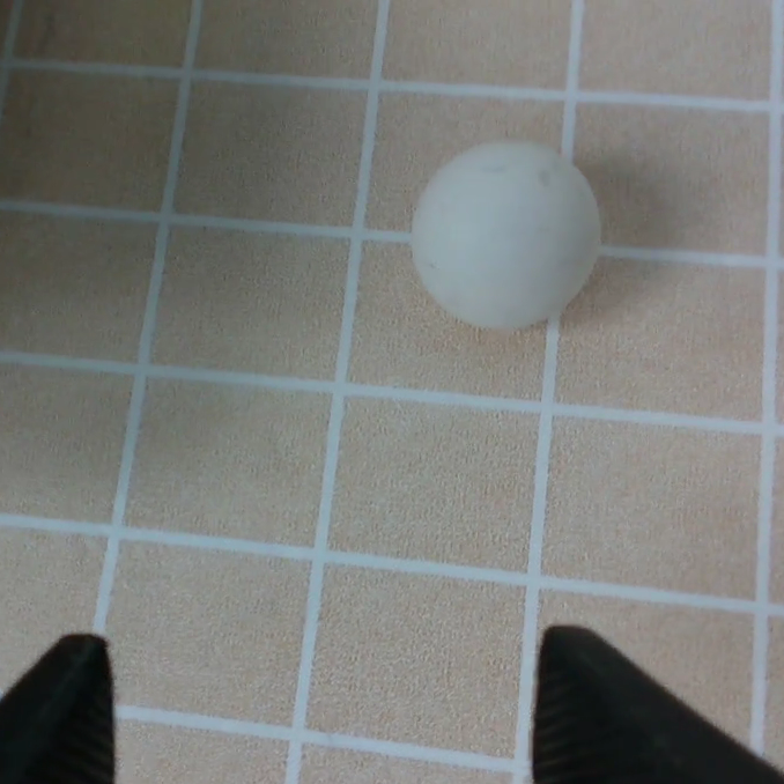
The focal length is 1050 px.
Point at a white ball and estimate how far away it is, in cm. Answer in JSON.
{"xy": [507, 223], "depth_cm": 21.4}
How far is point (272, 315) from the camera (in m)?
0.253
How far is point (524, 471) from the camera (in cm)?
23.9
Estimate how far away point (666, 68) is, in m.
0.258
